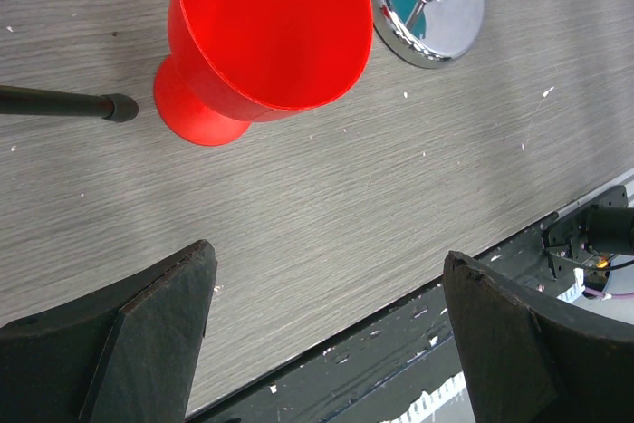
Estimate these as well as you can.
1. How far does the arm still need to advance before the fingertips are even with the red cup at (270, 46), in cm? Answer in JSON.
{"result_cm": 12.8}
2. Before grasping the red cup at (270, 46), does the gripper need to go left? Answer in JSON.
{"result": true}
